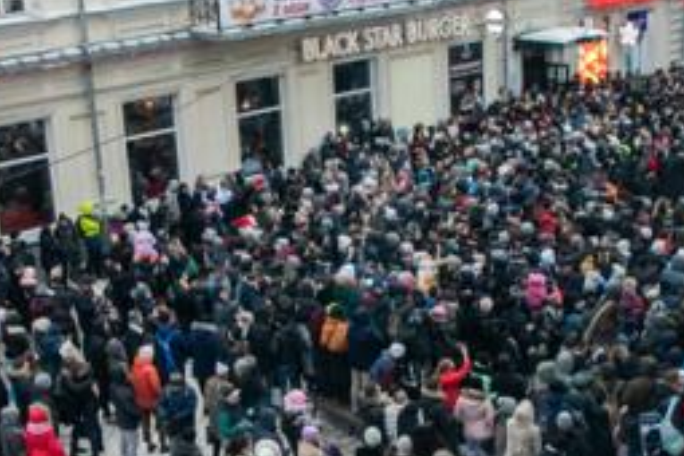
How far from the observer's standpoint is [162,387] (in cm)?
1404

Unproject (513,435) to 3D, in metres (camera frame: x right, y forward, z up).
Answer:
(1.59, 10.79, -1.92)

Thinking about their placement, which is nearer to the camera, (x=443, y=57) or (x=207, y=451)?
(x=207, y=451)

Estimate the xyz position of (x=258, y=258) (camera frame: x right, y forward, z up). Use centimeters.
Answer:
(-120, 1693, -45)

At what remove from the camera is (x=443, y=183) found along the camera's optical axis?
66.2 feet

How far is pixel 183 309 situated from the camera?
51.0 feet

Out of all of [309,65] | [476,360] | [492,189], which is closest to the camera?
[476,360]

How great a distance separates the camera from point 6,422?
12.0 meters

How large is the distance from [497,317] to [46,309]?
19.8 feet

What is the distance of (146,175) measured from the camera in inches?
912

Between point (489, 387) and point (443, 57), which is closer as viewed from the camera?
point (489, 387)

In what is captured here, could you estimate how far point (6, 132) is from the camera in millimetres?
21303

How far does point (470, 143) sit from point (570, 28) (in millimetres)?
7429

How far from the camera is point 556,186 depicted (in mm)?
19150

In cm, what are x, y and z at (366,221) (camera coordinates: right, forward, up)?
(38, 1838, 10)

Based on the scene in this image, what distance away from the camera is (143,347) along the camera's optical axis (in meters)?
13.6

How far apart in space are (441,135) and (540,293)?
33.1ft

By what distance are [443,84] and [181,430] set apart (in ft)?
54.4

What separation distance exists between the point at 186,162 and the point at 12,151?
12.0 feet

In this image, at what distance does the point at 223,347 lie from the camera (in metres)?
14.0

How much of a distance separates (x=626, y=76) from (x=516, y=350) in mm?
17005

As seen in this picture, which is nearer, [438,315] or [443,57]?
[438,315]

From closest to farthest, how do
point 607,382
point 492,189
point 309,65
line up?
point 607,382 → point 492,189 → point 309,65
